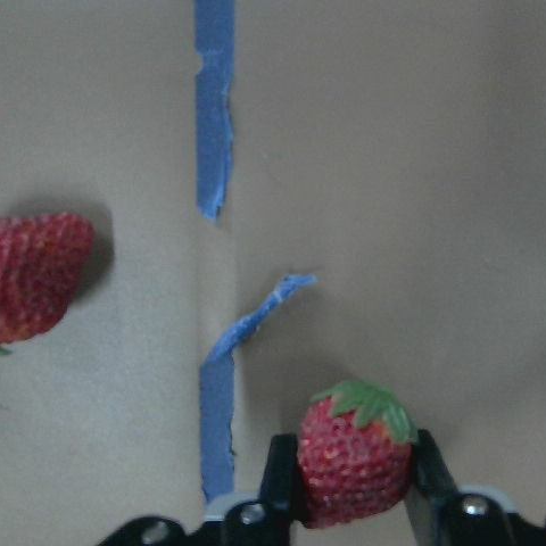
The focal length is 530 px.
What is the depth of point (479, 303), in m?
0.150
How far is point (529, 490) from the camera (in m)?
0.163
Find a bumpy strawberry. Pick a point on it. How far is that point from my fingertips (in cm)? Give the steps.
Where the fingertips would meet: at (349, 464), depth ≈ 16.0 cm
Bumpy strawberry: at (13, 270), depth ≈ 11.8 cm
Ahead = object depth − fingertip depth = 11.8 − 16.0 = -4.2 cm
Right of the fingertips ≈ -7.8 cm
Down from the fingertips ≈ -5.9 cm
Distance = √(ahead² + right² + down²) = √((-4.2)² + (-7.8)² + (-5.9)²) = 10.6 cm
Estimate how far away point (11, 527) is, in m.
0.157
